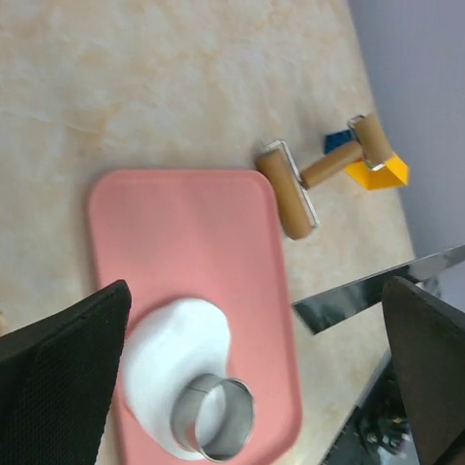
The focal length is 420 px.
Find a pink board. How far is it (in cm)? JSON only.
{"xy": [184, 227], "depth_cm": 38.7}
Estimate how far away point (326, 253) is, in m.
0.570
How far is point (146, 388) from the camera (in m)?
0.324
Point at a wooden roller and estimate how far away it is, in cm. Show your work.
Pixel: (270, 164)
Opposite edges: (267, 153), (304, 236)
Span in pixels = √((304 - 267)² + (236 - 153)²) = 91 px
Actual span ≈ 10.7 cm
Distance from the camera = focal length × actual span / span in pixels = 420 × 10.7 / 91 = 49.4 cm
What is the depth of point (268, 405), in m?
0.452
